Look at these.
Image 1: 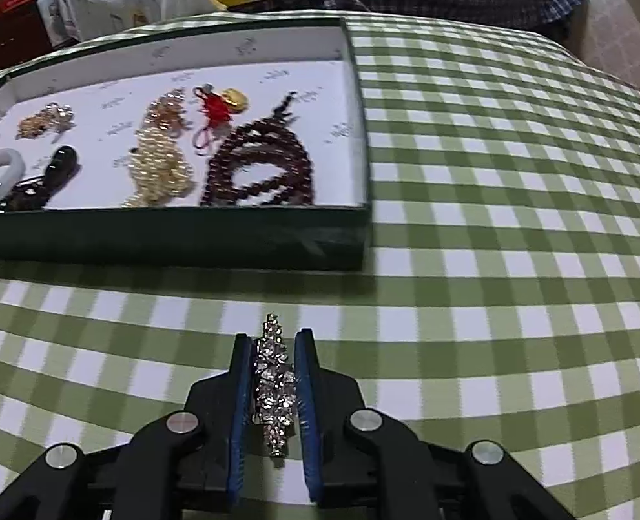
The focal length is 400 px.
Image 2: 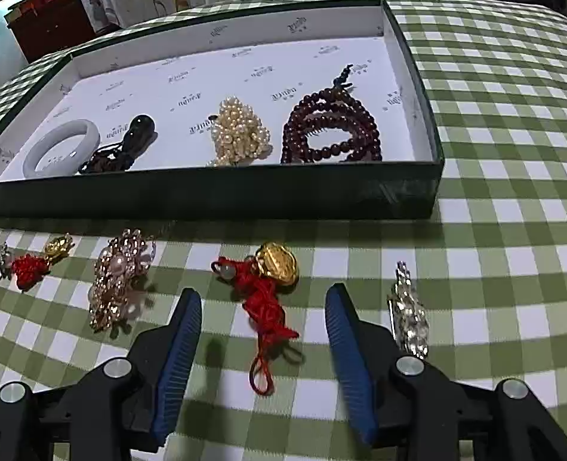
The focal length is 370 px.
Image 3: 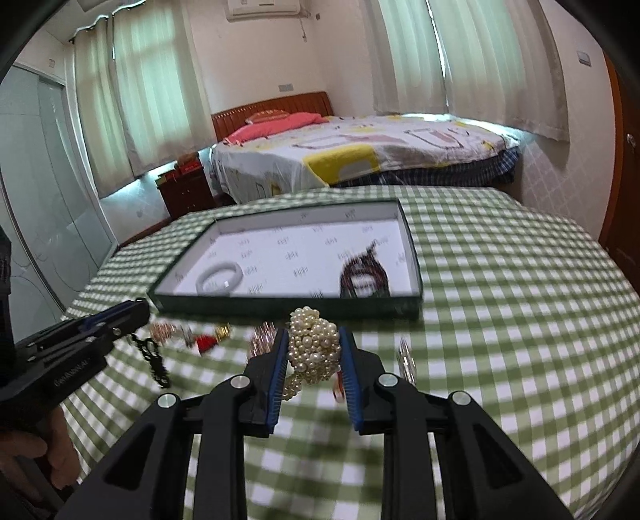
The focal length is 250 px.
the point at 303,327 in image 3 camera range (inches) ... 4.8
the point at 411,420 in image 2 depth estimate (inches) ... 2.5
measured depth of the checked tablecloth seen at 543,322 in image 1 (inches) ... 5.5
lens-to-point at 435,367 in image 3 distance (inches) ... 6.7
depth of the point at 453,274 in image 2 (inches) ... 5.5
